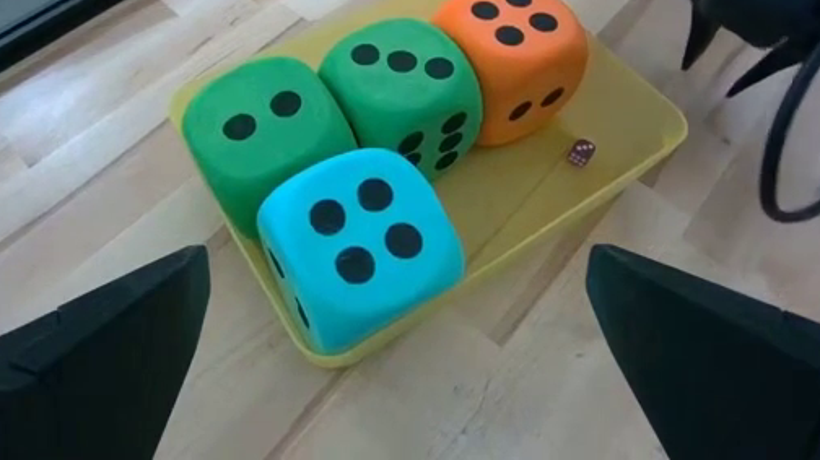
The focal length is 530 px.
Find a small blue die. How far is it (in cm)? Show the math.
Location: (362, 246)
Endpoints: (311, 168), (400, 315)
Span in the image = sqrt((400 - 311)^2 + (315 - 168)^2) = 172 px
Real span: about 7.9 cm
Distance from the camera = focal length * real span / span in the image = 530 * 7.9 / 172 = 24.3 cm
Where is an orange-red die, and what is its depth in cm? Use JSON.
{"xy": [518, 31], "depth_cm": 31.3}
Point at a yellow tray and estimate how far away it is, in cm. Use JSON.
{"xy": [514, 192], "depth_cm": 34.9}
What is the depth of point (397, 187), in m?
0.250
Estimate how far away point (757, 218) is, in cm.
34.0
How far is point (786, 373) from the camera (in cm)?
6.4
